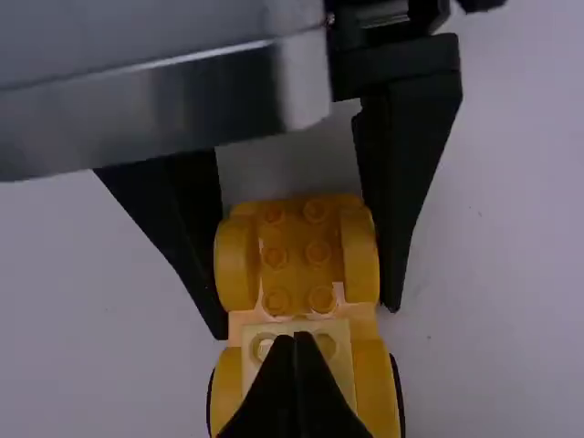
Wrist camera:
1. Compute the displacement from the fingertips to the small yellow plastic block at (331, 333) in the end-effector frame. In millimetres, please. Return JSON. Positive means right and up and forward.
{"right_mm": 10, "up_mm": 1, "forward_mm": 7}
